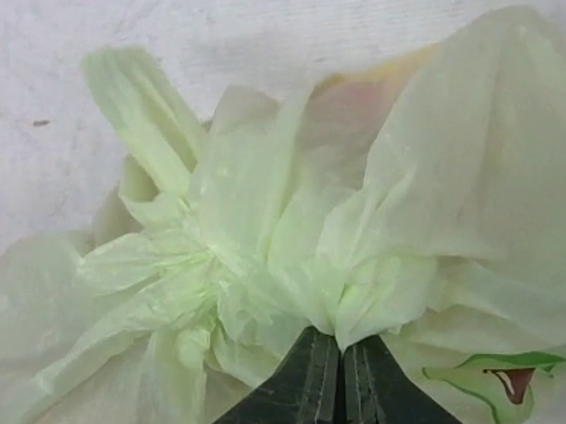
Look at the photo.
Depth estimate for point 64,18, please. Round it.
Its depth is about 40 cm.
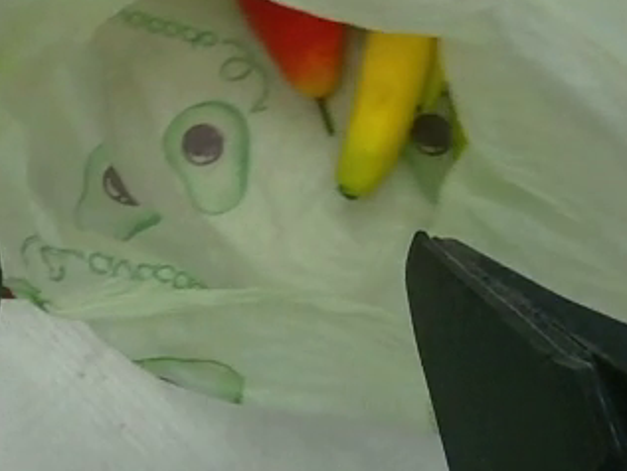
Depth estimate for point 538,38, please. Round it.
Its depth is about 28 cm.
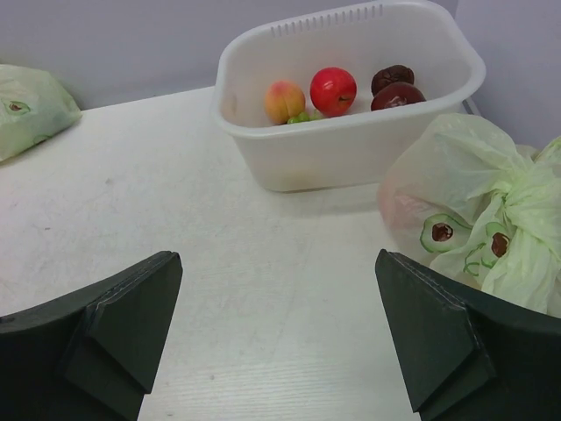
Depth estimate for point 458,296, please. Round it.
Its depth is about 9 cm.
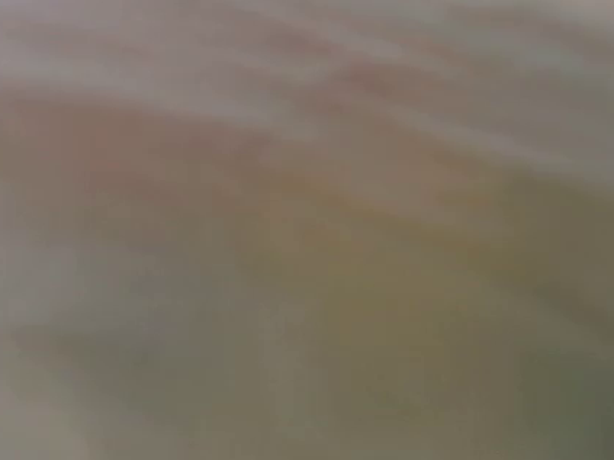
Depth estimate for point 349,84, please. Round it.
Its depth is about 21 cm.
